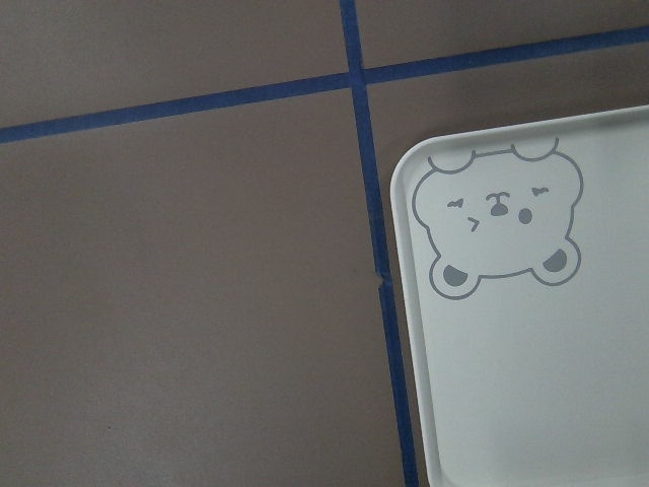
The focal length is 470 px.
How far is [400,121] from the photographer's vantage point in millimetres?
311

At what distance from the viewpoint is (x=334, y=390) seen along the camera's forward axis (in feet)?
1.101

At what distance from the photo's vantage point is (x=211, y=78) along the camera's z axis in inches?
12.24

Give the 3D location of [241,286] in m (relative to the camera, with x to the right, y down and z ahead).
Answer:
(-0.058, 0.028, 0.329)

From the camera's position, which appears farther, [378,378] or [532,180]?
[378,378]

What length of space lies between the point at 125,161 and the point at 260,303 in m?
0.133

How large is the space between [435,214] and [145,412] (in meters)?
0.250

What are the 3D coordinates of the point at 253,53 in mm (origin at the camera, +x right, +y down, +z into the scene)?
(-47, -126, 308)

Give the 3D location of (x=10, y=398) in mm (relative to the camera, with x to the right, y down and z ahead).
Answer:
(-231, 112, 345)

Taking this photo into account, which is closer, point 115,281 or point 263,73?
point 263,73

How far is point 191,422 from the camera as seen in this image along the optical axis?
1.122 ft

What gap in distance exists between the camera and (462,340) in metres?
0.326

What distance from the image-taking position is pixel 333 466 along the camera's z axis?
343 millimetres

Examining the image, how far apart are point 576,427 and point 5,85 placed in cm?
45.9

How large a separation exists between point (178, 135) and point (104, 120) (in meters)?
0.051

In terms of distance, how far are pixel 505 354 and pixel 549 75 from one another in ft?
0.616

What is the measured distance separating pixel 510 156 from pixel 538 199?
0.113 feet

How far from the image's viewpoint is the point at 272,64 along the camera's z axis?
309mm

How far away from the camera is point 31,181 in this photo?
0.324m

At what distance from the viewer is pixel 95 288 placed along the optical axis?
0.332 meters

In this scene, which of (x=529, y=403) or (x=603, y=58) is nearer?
(x=603, y=58)
